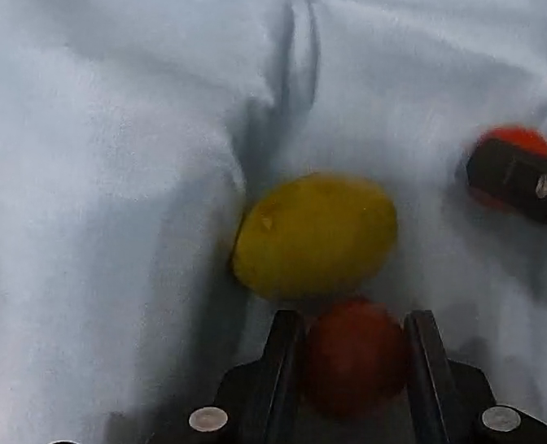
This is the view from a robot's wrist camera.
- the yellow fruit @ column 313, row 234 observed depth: 12cm
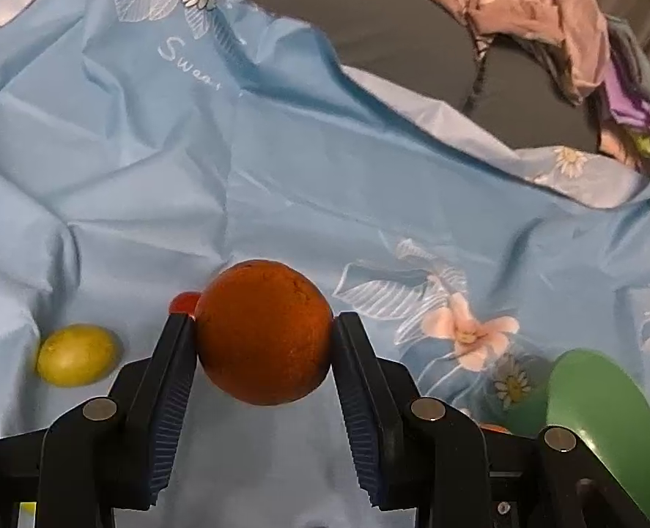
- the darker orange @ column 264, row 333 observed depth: 11cm
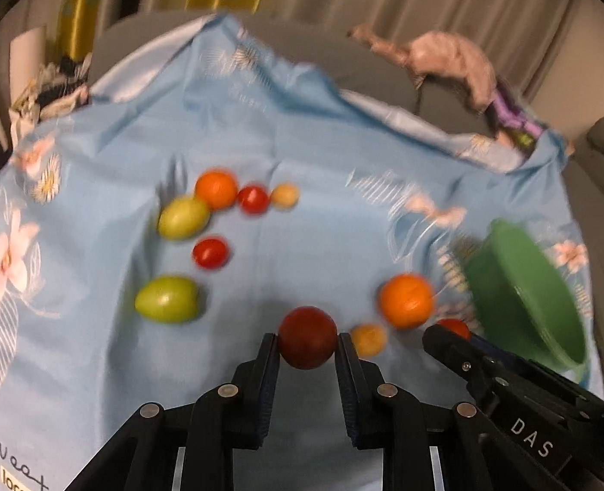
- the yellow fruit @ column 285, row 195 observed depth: 26cm
